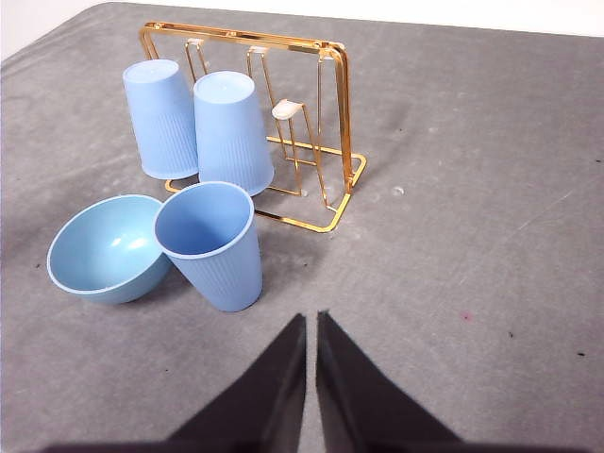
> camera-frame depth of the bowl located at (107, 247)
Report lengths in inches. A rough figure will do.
approx. 18 in
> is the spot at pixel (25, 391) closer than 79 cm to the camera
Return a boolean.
true
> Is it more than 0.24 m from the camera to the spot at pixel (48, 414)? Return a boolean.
true
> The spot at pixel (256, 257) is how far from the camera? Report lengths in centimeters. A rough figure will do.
approx. 37 cm
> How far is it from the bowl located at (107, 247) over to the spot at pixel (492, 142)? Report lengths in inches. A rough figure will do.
approx. 18 in
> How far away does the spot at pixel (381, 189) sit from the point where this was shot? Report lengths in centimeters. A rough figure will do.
approx. 48 cm
